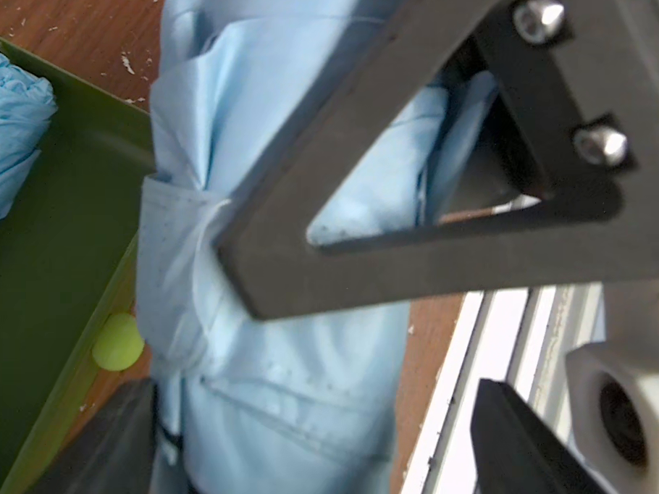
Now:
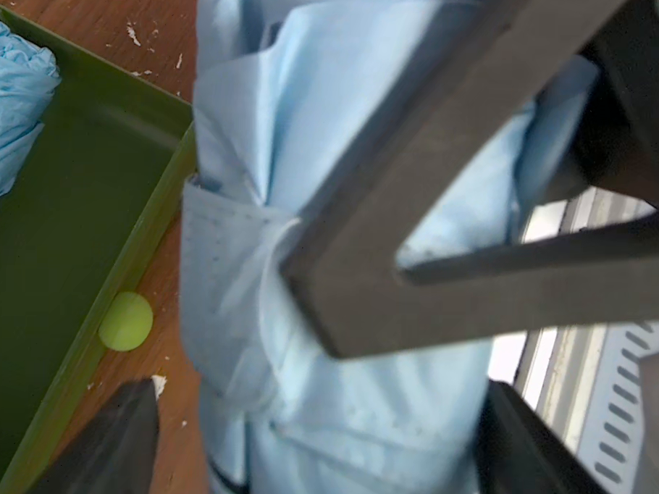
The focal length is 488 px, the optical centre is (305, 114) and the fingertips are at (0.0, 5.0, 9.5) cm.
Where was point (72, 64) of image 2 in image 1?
[68, 93]
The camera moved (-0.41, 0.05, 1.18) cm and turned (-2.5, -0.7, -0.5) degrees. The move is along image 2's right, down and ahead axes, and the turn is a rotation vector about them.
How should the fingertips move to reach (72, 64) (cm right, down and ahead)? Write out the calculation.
Match in image 1: (68, 93)
Lens distortion: small
Corrected for the turn = (68, 93) rotated by (2.5, 0.7, 0.5) degrees = (75, 70)
Shift in y = 70 - 64 = 6 px, too small to triangulate
Depth by eye ~ 25.7 cm
Right of the camera = (x - centre x) * depth / focal length = (72 - 305) * 25.7 / 488 = -12.3 cm
Down from the camera = (y - centre y) * depth / focal length = (64 - 114) * 25.7 / 488 = -2.6 cm
Offset = (right, down, depth) - fingertips = (-12.3, -2.6, 25.7) - (0.0, 5.0, 9.5) = (-12.3, -7.6, 16.2) cm
Between the fingers? no
